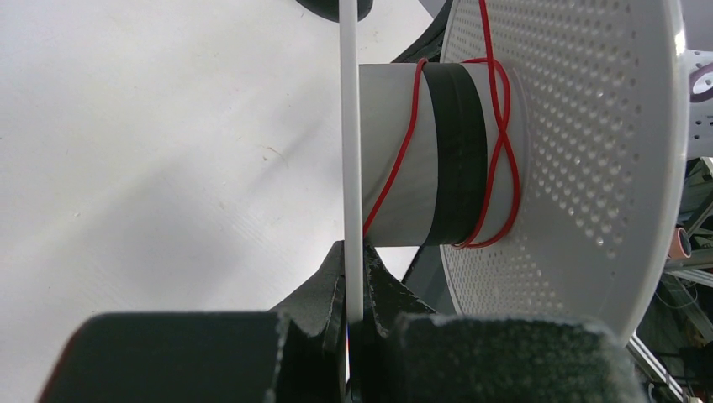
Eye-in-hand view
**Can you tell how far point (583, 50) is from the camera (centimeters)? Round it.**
About 11 cm.

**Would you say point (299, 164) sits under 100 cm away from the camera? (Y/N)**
Y.

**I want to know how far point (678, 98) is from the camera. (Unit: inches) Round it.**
3 in.

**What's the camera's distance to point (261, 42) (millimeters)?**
About 472 mm.

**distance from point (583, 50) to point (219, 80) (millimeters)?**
Just about 400 mm.

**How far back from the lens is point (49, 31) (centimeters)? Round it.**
34 cm or so.

